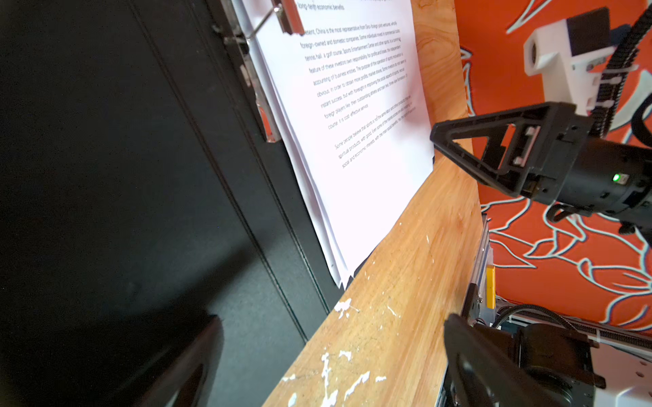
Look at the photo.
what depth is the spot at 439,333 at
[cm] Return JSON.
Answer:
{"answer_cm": 30.5}
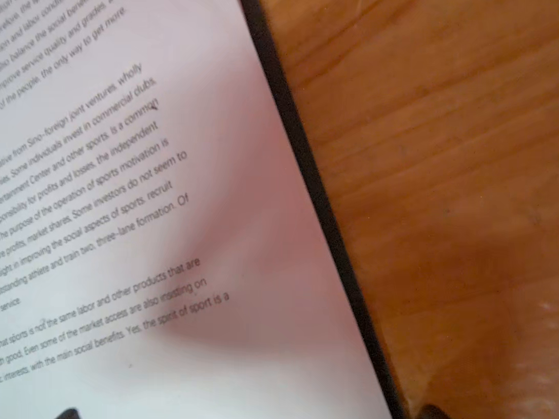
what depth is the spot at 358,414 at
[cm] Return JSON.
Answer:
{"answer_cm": 10.0}
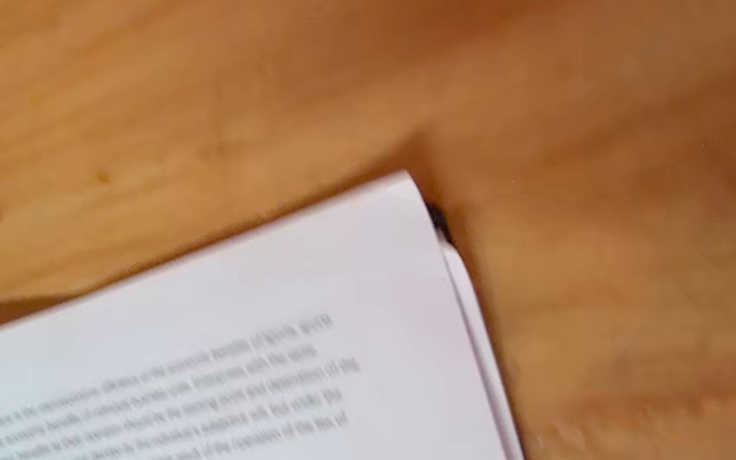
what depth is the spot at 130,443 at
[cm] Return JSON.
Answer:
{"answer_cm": 18.9}
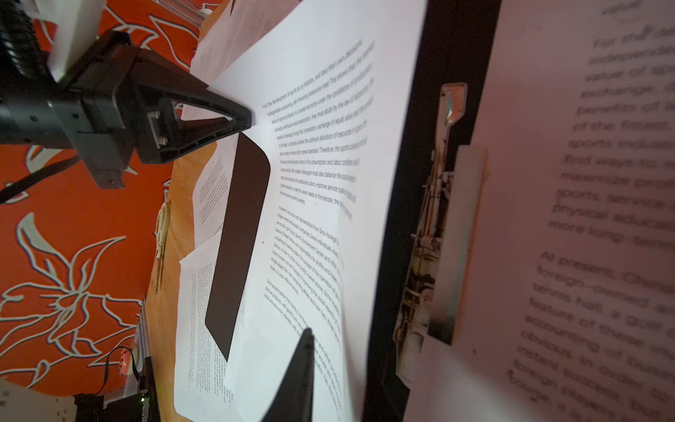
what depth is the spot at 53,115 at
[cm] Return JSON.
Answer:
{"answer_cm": 14.3}
